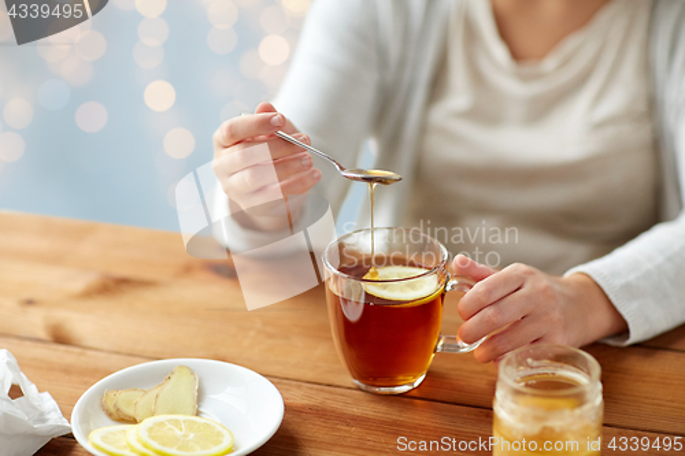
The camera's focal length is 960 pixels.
<question>Tell me if the metal spoon at pixel (345, 171) is farther away than the lemon slice on plate at pixel (185, 436). Yes or no?</question>
<answer>yes</answer>
<question>Tell me if pixel (158, 289) is farther away than the white plate at pixel (214, 400). Yes or no?</question>
<answer>yes</answer>
<question>Tell me if the lemon slice in tea at pixel (402, 286) is farther away than pixel (58, 301). Yes or no?</question>
<answer>no</answer>
<question>How far away from the viewer does the glass tea cup at pixel (389, 306) sit?</question>
<answer>710 mm</answer>
<question>how far apart the glass tea cup at pixel (389, 306) and the white plate at pixel (214, 400)</question>
<answer>154 mm</answer>
<question>Could you estimate how far pixel (502, 289) is from the camera?</question>
<answer>745 mm</answer>
